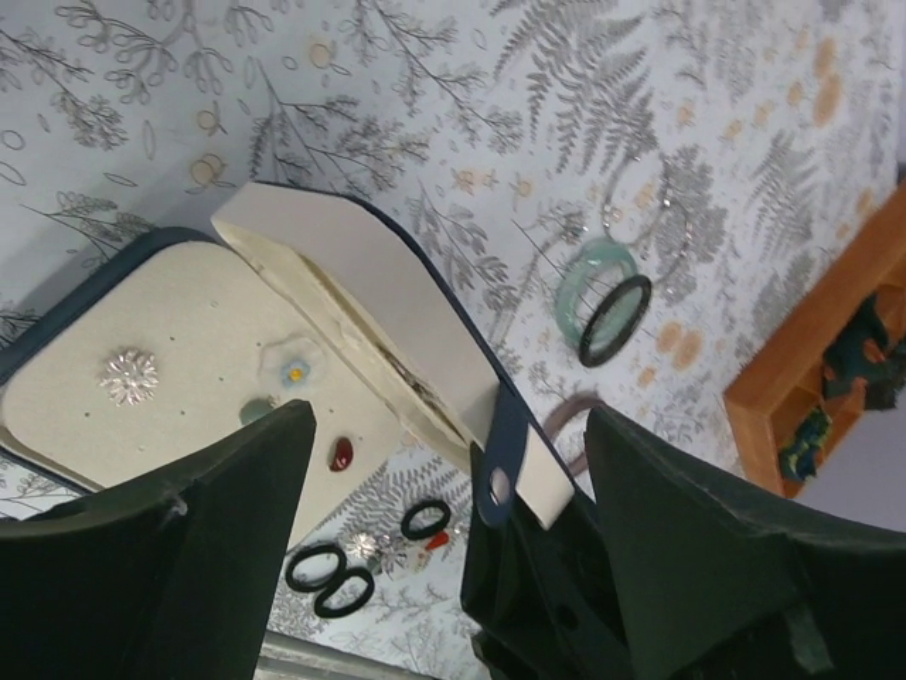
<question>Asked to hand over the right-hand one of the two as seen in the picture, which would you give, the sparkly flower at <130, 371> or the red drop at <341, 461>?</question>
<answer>the red drop</answer>
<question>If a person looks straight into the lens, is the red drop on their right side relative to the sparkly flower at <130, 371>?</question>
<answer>no</answer>
